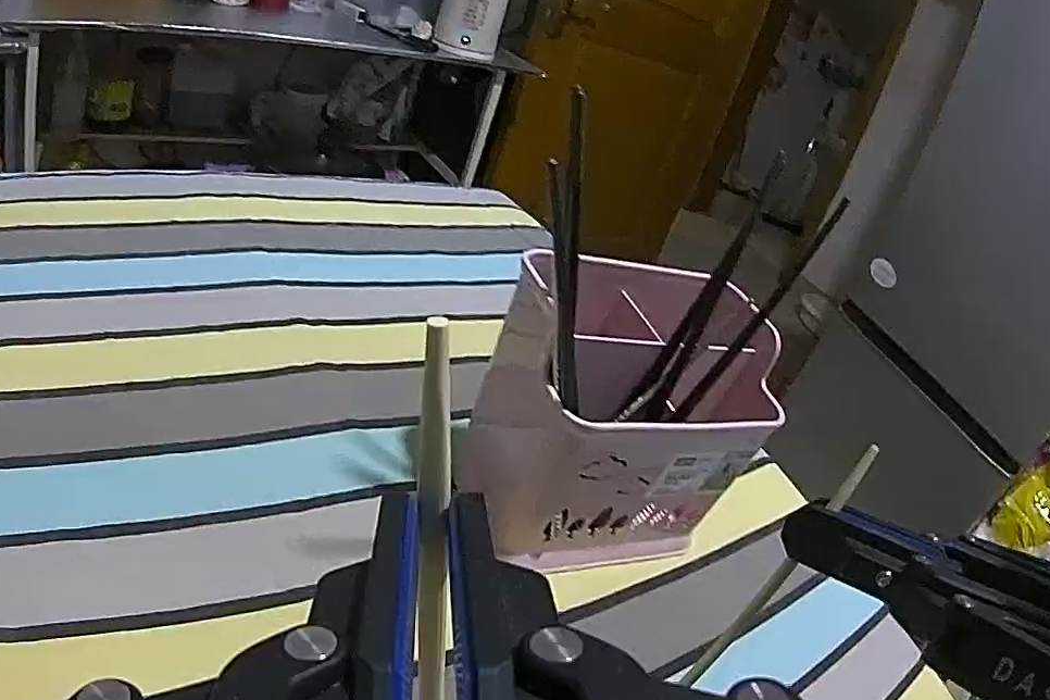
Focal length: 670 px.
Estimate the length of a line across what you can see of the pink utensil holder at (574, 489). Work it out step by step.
True size ≈ 17.8 cm
Opposite edges: (577, 566), (675, 271)
Size in pixels = sqrt((675 - 577)^2 + (566 - 271)^2) = 311 px
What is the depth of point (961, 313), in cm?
89.3
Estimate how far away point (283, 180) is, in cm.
66.2
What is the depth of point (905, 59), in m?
2.21
